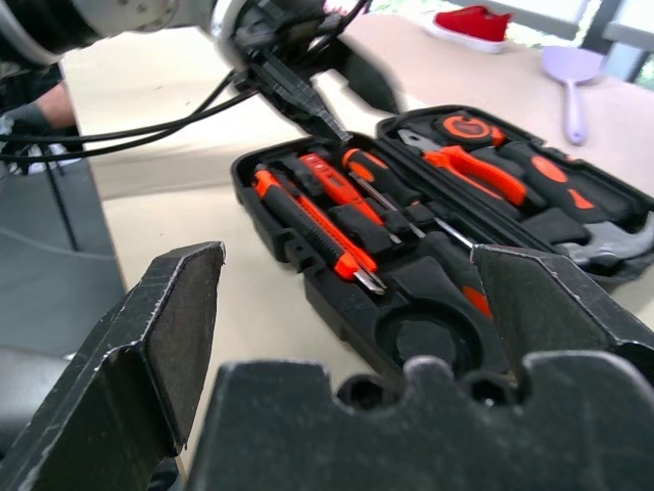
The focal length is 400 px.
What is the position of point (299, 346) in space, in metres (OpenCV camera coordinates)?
(-0.012, 0.058, 0.225)

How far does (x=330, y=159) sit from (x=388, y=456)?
32.7 centimetres

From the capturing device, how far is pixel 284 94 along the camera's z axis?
224 millimetres

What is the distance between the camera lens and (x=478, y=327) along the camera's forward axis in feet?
0.712

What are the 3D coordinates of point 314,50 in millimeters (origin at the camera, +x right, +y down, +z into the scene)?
(-5, -120, 251)

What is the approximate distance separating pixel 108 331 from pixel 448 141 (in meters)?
0.372

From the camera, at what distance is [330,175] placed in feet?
1.069

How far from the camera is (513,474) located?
3.9 centimetres

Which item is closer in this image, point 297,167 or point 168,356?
point 168,356

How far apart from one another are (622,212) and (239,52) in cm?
29.7

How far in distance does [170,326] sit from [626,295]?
1.000ft

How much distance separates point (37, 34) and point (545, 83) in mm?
618

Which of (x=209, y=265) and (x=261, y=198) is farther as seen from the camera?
(x=261, y=198)

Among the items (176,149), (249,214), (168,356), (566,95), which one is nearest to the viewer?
(168,356)

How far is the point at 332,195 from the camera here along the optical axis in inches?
12.38

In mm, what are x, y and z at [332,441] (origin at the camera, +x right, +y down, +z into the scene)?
(1, 20, 41)

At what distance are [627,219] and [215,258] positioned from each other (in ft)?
1.084

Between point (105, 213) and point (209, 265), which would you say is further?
point (105, 213)

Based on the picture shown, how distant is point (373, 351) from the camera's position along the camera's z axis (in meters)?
0.205

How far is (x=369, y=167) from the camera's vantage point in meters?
0.334

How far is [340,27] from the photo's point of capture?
24.5cm

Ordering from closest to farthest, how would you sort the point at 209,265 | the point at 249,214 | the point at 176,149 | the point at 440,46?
the point at 209,265 < the point at 249,214 < the point at 176,149 < the point at 440,46

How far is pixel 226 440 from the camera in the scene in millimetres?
42
